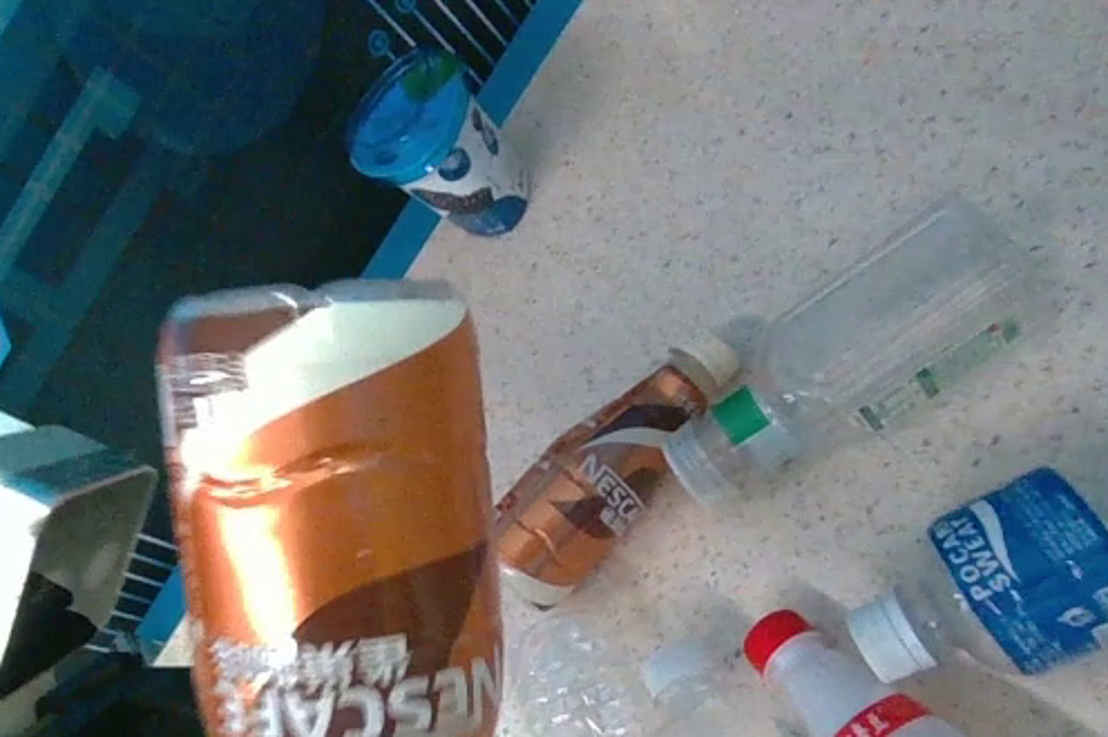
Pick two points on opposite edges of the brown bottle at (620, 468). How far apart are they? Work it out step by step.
Physical size ≈ 5.0 cm
Endpoints: (576, 427), (650, 495)
Size in pixels = sqrt((650 - 576)^2 + (495 - 427)^2) = 100 px
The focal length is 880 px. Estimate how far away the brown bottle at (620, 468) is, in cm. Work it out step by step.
Depth = focal length * physical size / size in pixels = 880 * 5.0 / 100 = 44.0 cm
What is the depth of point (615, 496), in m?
0.43
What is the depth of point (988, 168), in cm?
40.7
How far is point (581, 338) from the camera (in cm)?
53.3
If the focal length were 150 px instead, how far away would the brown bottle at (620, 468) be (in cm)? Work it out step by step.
Depth = focal length * physical size / size in pixels = 150 * 5.0 / 100 = 7.5 cm
